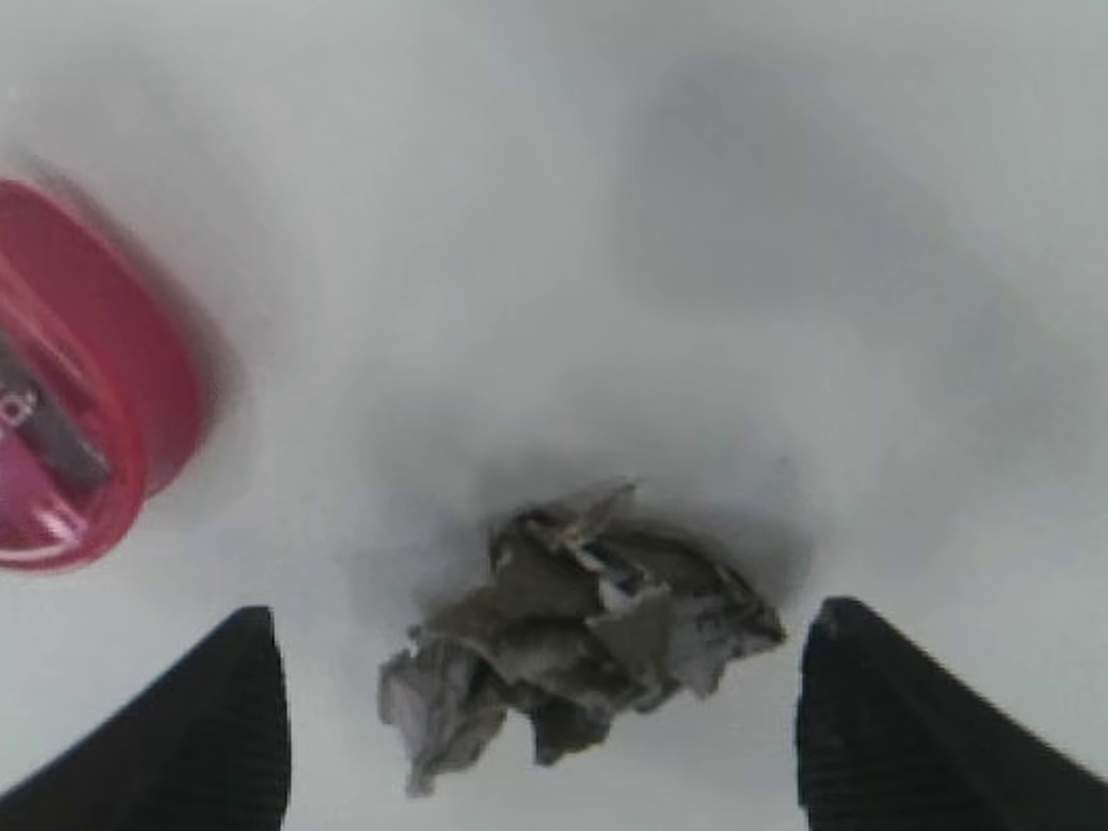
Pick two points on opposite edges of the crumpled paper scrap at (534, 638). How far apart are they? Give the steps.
Physical span ≈ 5.0 cm
Endpoints: (377, 709), (720, 555)
Apparent span = √((720 − 377)² + (709 − 555)²) = 376 px
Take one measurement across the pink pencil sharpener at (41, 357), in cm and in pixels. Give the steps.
Physical span ≈ 4.3 cm
Endpoints: (41, 187), (41, 570)
Apparent span = 570 − 187 = 383 px
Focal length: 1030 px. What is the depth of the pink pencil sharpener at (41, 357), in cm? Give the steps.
Distance from the camera = focal length × physical span / apparent span = 1030 × 4.3 / 383 = 11.6 cm
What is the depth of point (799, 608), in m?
0.13
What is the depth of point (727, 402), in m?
0.12
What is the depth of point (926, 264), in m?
0.11
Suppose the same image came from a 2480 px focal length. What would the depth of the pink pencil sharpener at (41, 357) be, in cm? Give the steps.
Distance from the camera = focal length × physical span / apparent span = 2480 × 4.3 / 383 = 27.8 cm
